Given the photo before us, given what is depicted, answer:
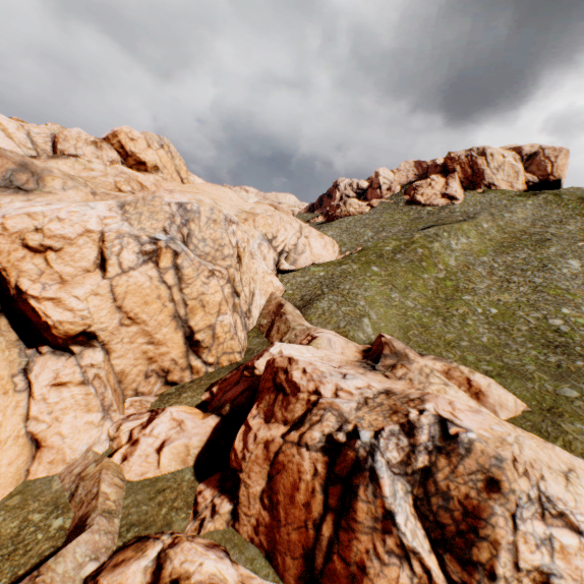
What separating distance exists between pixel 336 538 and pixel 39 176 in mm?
35302

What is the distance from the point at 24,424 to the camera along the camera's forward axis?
61.9 feet

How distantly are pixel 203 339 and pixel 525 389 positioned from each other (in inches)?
1021

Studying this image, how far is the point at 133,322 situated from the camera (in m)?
23.2

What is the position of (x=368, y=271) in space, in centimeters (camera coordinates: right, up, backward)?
(1013, 274, -4352)

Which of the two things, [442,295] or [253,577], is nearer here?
[253,577]

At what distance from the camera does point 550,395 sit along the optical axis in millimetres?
24873

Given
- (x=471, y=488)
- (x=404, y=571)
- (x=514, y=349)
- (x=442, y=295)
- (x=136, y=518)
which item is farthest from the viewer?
(x=442, y=295)

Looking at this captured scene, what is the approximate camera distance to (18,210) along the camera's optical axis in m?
19.8

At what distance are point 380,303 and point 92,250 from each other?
28.5m

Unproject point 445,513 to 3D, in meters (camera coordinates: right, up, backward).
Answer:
(5.60, -8.12, -12.03)

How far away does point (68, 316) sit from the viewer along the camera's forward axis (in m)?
20.3

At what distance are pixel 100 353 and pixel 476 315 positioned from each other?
37808 mm

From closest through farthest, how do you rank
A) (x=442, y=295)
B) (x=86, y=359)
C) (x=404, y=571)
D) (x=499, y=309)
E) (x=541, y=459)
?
(x=404, y=571)
(x=541, y=459)
(x=86, y=359)
(x=499, y=309)
(x=442, y=295)

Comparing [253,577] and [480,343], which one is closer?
[253,577]

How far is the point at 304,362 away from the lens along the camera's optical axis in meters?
18.5

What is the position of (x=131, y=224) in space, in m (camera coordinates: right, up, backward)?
(-12.10, 5.08, -24.24)

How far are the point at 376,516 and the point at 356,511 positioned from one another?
2.50ft

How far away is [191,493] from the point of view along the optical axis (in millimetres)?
16887

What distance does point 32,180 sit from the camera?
2822 cm

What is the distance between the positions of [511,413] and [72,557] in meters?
26.3

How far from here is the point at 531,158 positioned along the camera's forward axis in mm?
78996

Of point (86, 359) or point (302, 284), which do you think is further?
point (302, 284)
